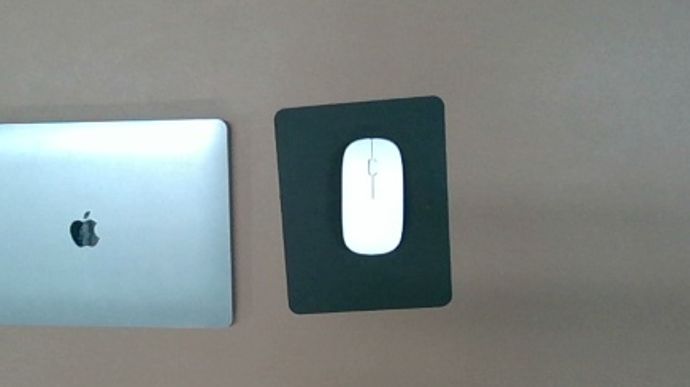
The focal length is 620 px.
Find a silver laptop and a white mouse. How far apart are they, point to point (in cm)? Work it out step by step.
Silver laptop: at (78, 222), depth ≈ 63.3 cm
White mouse: at (370, 167), depth ≈ 58.7 cm
Gap across the image ≈ 29.7 cm
Depth gap = 63.3 - 58.7 = 4.6 cm
Distance = √(gap across the image² + depth gap²) = √(29.7² + 4.6²) = 30.1 cm
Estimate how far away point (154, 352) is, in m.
0.657
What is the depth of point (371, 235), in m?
0.601
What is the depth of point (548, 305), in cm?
61.3
